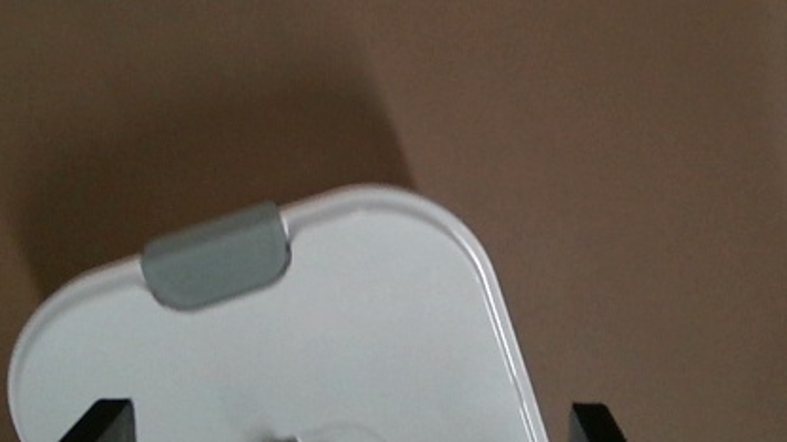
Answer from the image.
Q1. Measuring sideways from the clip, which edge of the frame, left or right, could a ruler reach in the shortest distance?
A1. left

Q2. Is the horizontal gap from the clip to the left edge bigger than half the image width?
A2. no

